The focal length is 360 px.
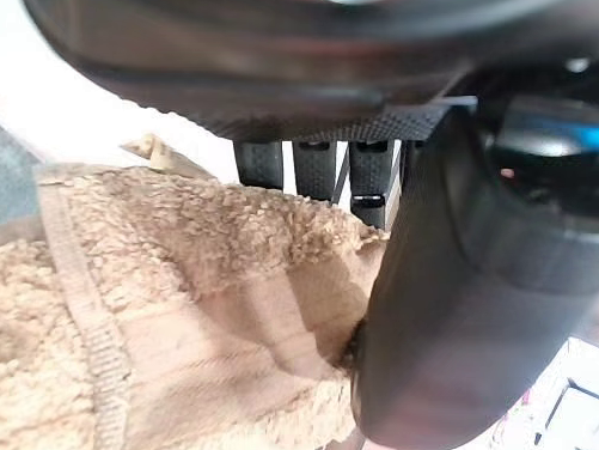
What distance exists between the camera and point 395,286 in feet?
0.230

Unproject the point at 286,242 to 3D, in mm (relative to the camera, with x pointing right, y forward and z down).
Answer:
(-4, 103, 5)

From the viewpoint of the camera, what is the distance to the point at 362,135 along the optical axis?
0.262 feet

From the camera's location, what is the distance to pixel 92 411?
0.322 ft

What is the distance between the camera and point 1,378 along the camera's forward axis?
9.2 cm

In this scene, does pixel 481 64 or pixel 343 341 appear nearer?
pixel 481 64

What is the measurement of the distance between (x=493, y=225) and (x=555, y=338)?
0.083ft

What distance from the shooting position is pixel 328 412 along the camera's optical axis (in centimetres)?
9.6

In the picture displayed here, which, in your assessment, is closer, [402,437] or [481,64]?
[481,64]

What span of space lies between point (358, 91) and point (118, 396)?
0.318 feet

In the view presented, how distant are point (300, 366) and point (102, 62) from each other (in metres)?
0.078

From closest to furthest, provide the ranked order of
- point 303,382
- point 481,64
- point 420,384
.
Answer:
point 481,64 < point 420,384 < point 303,382

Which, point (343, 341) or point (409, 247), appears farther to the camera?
point (343, 341)

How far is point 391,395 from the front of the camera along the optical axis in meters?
0.079

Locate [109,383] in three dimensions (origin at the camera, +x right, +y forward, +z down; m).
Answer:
(-0.050, 0.099, 0.042)

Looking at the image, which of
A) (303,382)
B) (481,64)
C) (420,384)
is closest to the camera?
(481,64)

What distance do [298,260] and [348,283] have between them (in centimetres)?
1.6

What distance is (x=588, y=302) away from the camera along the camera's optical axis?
0.169ft

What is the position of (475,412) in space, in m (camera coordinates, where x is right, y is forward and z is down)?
(0.037, 0.071, 0.039)

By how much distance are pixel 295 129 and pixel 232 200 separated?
34mm

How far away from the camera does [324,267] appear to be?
0.338 feet

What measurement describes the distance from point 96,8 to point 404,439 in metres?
0.103

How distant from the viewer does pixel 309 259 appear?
0.103 m
